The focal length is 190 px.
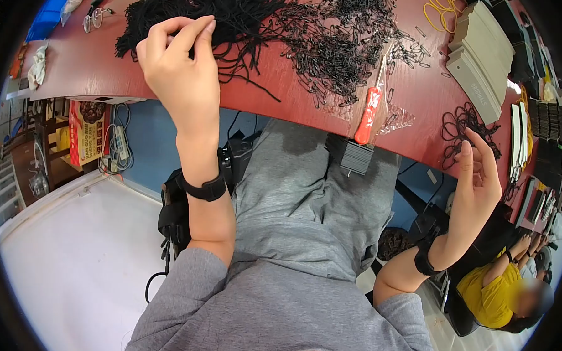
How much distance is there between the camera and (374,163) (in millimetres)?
405

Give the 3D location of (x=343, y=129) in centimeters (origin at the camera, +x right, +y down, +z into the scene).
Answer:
(6.8, -4.9, 19.7)

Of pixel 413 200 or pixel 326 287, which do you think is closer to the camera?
pixel 326 287

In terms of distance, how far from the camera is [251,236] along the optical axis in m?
0.384

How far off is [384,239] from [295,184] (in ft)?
2.899

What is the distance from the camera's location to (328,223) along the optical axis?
394mm

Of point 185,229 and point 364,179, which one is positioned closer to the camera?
point 185,229

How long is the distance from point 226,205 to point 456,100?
368 millimetres

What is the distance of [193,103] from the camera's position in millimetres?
145

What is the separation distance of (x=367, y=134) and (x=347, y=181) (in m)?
0.231

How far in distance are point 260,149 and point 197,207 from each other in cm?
22.0

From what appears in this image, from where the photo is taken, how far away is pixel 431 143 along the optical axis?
18.8 cm

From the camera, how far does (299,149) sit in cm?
39.8

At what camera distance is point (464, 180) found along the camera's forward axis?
0.135m

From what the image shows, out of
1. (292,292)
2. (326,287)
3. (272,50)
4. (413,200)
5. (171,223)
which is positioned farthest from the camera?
(413,200)

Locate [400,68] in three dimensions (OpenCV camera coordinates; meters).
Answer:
(0.138, -0.124, 0.166)

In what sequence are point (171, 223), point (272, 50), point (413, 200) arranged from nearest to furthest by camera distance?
1. point (272, 50)
2. point (171, 223)
3. point (413, 200)

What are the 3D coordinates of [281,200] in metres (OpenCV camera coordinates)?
(0.000, 0.053, 0.401)

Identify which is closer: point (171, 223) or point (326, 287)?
point (326, 287)

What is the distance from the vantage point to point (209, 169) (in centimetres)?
20.3

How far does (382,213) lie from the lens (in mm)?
402

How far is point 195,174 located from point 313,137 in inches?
10.67

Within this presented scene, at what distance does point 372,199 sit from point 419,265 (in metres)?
0.204
